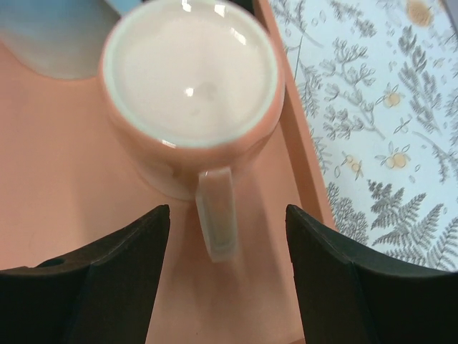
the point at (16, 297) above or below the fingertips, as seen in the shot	below
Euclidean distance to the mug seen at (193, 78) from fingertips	69 millimetres
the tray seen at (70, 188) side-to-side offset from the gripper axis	103 millimetres to the left
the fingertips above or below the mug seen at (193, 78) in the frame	below
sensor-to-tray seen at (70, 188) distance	184 millimetres
